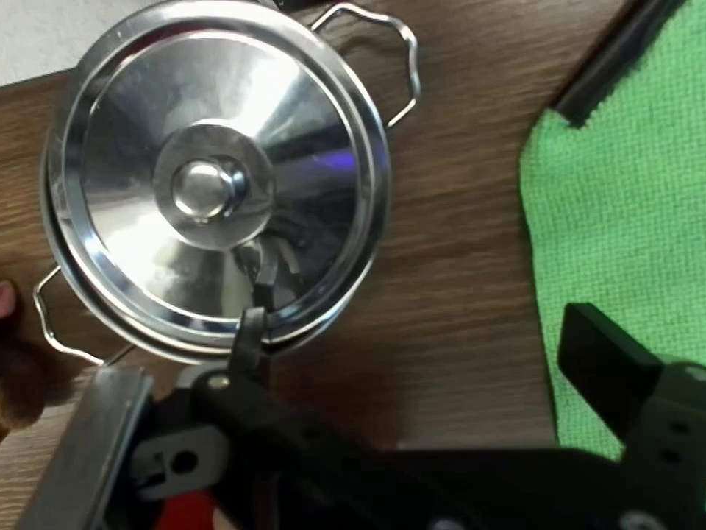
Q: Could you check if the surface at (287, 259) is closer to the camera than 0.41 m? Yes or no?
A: Yes.
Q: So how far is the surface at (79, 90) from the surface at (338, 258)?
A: 0.089 m.
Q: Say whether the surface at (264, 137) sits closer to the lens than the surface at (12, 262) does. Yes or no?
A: Yes.
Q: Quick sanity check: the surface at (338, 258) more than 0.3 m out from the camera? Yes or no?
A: No.
